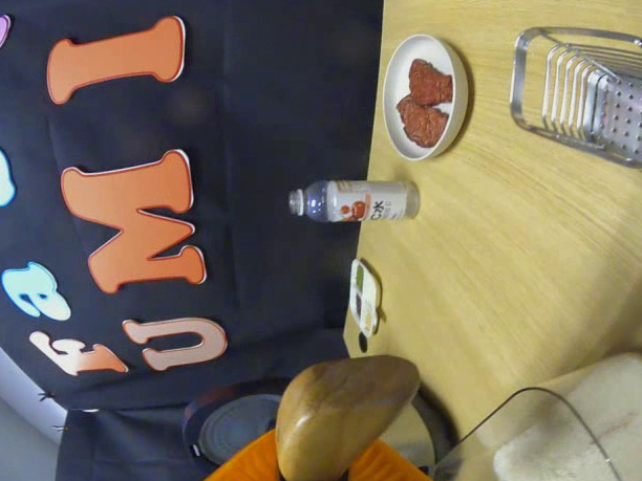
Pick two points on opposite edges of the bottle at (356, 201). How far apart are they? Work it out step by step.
Real size: about 19.2 cm
Opposite edges: (289, 201), (419, 201)
Size in the image = 419 - 289 = 130 px
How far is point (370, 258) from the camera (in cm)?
76.1
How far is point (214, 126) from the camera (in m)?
0.582
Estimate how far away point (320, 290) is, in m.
0.934
